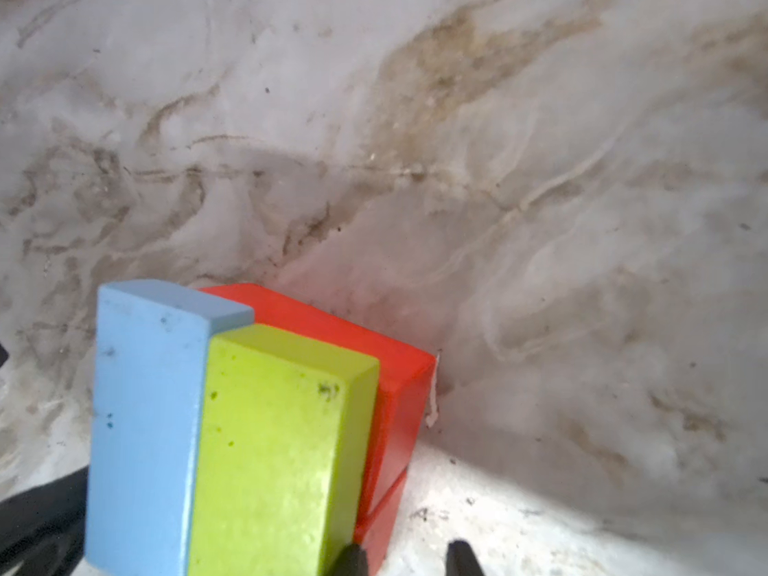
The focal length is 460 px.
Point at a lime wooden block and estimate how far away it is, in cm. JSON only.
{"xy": [291, 388], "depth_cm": 8.0}
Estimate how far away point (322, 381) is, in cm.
7.8
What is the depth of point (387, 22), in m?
0.11
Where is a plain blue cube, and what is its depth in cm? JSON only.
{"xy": [158, 320], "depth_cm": 8.9}
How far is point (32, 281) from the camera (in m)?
0.17
